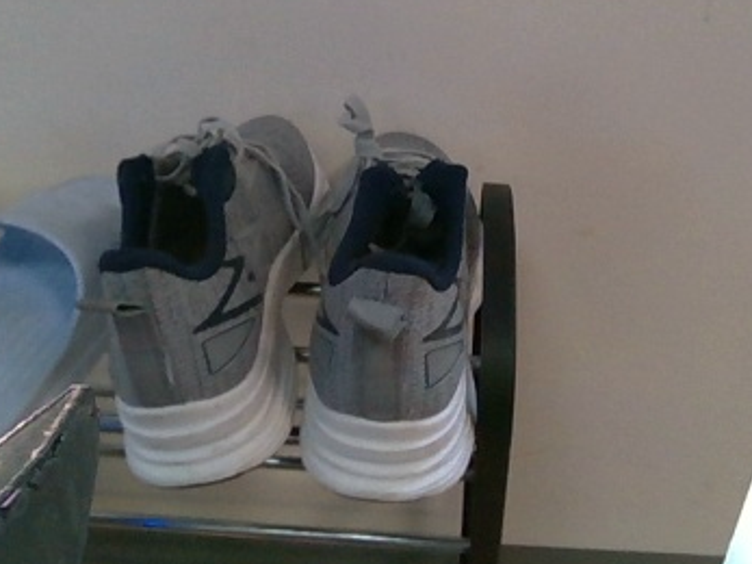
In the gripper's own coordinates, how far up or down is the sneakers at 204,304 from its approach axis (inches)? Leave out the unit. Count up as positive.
-6.2

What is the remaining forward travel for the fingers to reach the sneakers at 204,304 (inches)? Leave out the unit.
9.7

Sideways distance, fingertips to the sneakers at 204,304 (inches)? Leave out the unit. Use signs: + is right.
-3.6

